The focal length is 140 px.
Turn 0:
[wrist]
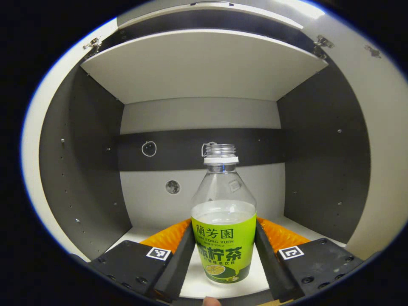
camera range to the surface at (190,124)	12.5 inches
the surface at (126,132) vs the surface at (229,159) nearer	the surface at (229,159)
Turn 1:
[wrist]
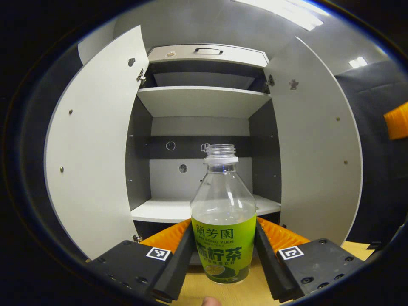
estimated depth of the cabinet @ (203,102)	5.5 inches
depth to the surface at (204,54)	4.6 inches
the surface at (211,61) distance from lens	4.7 inches
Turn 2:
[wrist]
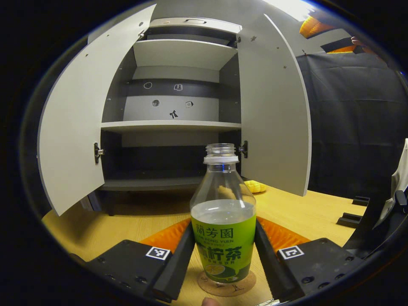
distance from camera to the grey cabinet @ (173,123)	4.0 inches
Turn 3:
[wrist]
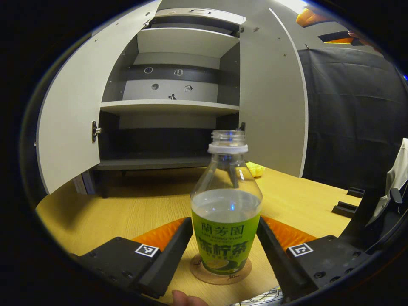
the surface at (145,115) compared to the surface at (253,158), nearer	the surface at (253,158)
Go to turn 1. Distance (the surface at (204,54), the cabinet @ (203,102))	2.7 inches
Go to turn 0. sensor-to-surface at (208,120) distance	12.5 inches
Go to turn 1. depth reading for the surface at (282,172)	3.9 inches
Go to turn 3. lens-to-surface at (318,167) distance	8.7 inches
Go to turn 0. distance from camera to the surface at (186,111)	12.6 inches
